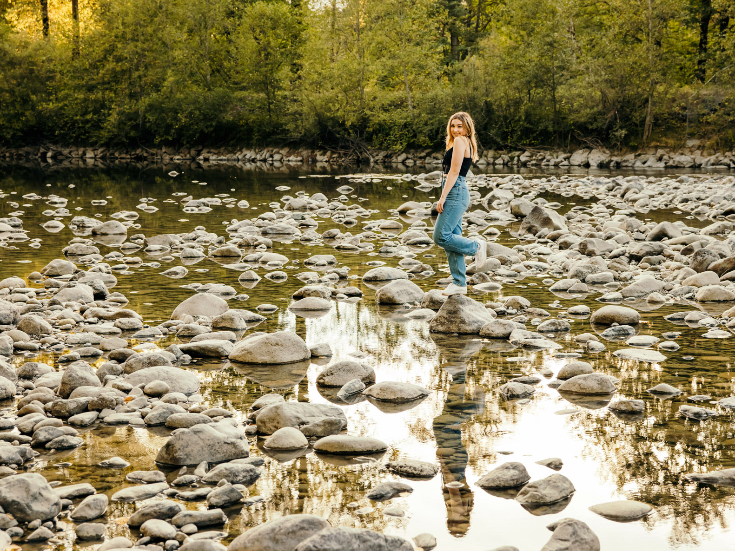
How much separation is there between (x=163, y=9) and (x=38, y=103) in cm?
968

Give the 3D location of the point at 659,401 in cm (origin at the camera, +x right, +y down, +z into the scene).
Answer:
(191, 82, 520)

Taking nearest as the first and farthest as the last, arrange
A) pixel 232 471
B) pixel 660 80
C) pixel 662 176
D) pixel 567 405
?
pixel 232 471, pixel 567 405, pixel 662 176, pixel 660 80

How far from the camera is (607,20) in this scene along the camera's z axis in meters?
41.9

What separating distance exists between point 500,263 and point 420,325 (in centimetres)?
342

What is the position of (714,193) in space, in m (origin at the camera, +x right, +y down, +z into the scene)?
(9.08, -2.13, 20.71)

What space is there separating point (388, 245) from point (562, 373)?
6.95m

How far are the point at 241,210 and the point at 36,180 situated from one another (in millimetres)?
15238

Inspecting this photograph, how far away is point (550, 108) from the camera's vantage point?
41173mm

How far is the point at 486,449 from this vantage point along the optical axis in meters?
4.46

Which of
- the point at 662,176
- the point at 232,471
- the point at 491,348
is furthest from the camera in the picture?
the point at 662,176

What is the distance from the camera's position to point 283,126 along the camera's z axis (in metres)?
47.0

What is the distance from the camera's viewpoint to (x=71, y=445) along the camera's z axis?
4528mm

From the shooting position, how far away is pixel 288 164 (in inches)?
1723

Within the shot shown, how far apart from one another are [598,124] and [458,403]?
122ft

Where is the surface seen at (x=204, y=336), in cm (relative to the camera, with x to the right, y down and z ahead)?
(-137, 52, 680)

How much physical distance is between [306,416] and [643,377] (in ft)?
8.25

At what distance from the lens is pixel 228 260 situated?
11.3m

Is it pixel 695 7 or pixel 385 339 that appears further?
pixel 695 7

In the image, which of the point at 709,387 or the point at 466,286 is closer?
the point at 709,387

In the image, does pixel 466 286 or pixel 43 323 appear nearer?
pixel 43 323

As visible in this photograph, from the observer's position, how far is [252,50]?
47769 mm

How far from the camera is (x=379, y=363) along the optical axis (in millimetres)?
6314
